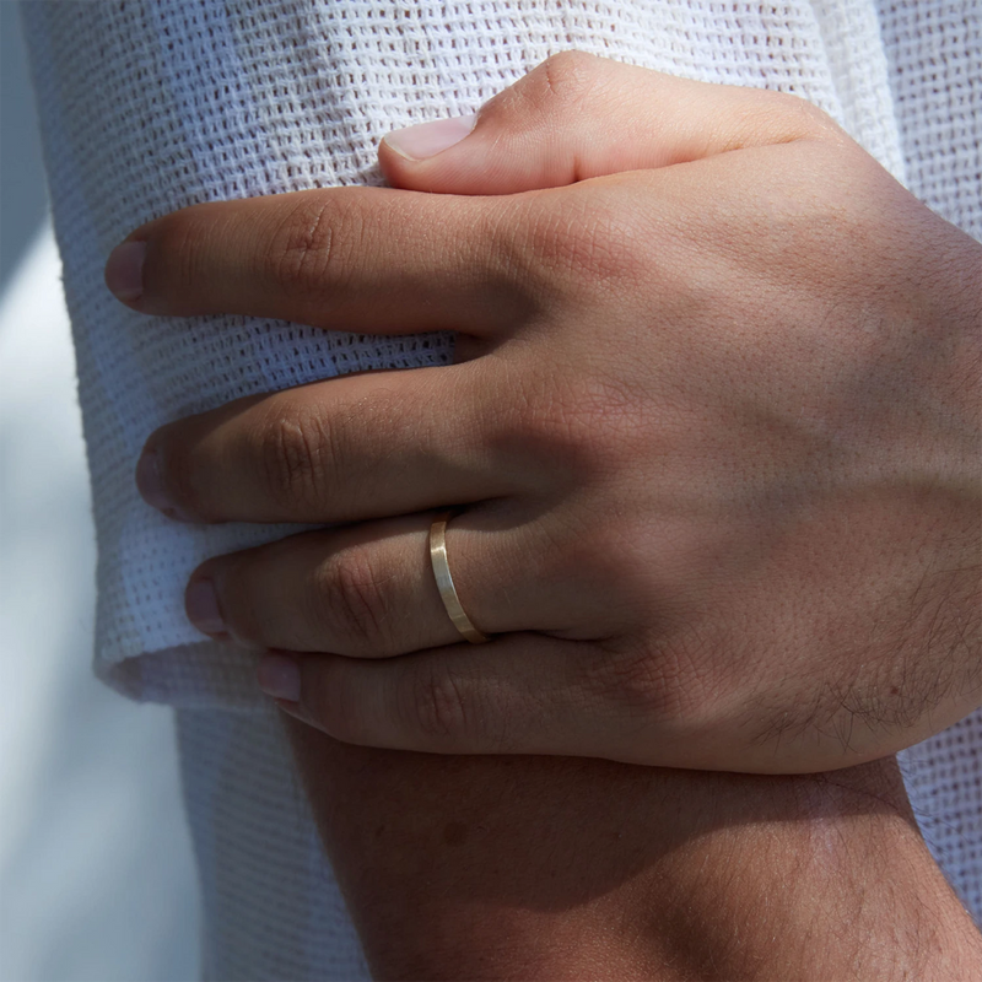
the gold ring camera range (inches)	9.1
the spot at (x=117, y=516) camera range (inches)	10.6
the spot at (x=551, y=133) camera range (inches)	9.3
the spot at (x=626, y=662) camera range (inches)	9.1
